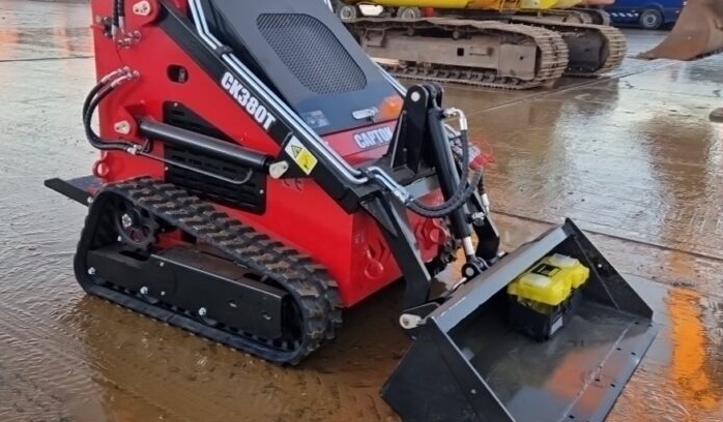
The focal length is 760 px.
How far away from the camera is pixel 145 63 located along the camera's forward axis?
311 centimetres

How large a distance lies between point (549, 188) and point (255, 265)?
290cm

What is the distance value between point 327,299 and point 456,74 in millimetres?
7811

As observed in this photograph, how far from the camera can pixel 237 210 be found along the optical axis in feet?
9.83

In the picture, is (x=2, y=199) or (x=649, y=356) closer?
(x=649, y=356)

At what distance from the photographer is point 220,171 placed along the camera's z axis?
299cm

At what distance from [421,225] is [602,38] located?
853 cm

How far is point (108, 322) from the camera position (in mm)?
3011

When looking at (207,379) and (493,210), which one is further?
(493,210)

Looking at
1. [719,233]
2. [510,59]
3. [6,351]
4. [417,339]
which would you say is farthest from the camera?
[510,59]

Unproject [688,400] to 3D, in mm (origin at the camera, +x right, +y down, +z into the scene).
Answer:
(1129, 657, 2647)

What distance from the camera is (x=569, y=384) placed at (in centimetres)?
263

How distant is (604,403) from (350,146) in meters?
1.30

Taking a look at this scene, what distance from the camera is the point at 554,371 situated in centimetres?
268

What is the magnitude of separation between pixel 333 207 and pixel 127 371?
93cm

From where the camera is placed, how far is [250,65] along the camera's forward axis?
2.90m

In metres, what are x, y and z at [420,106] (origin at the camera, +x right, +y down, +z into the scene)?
(0.21, -0.38, 2.72)

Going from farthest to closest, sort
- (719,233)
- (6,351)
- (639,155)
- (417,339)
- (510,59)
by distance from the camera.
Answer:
(510,59), (639,155), (719,233), (6,351), (417,339)

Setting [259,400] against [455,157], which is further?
[455,157]

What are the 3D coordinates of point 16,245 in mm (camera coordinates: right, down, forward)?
(-1702, 171, 3711)

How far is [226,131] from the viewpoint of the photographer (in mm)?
2947

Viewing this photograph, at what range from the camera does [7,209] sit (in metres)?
4.21

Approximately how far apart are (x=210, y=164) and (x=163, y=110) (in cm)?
34
